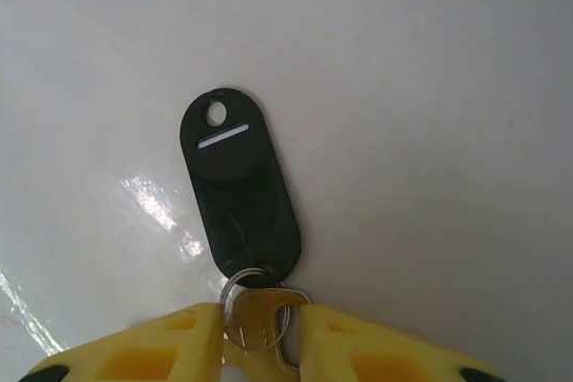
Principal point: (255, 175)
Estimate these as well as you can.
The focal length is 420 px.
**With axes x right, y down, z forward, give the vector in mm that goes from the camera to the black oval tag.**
(-3, 4, 99)

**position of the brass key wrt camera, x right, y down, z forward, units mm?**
(3, 36, 96)

